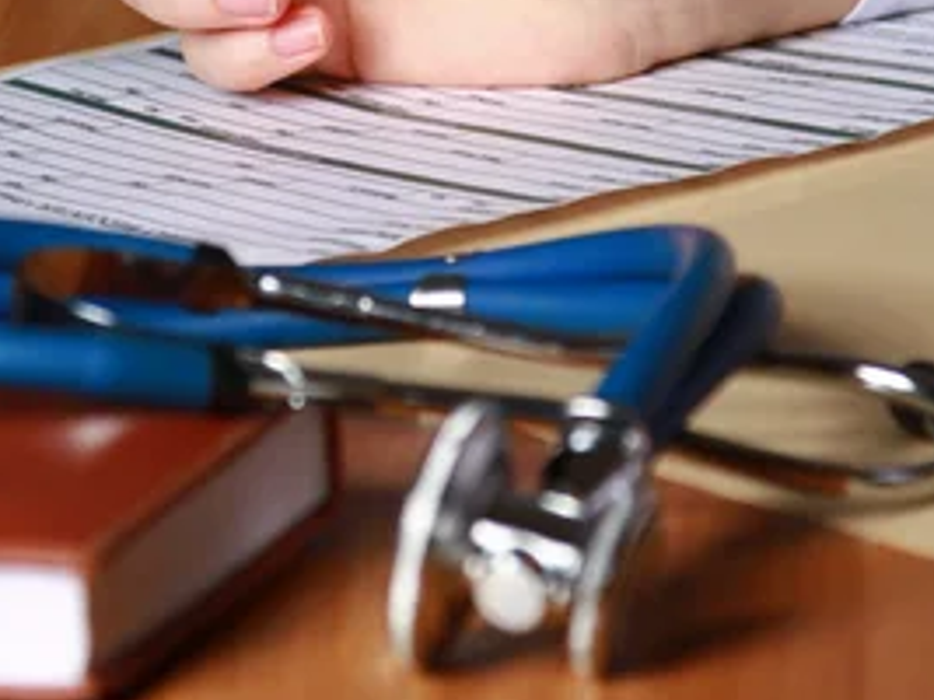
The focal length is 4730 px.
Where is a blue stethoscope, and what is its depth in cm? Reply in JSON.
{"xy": [257, 355], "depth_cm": 79.6}
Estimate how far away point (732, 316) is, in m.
0.811
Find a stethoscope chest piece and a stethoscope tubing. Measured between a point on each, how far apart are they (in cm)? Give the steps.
Stethoscope chest piece: pixel (522, 537), depth ≈ 75.0 cm
Stethoscope tubing: pixel (141, 358), depth ≈ 78.3 cm
Gap in the image plane ≈ 6.7 cm
Depth gap = 78.3 − 75.0 = 3.3 cm
Total distance = √(gap in the image plane² + depth gap²) = √(6.7² + 3.3²) = 7.5 cm
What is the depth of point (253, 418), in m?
0.788
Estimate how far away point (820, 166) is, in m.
0.996
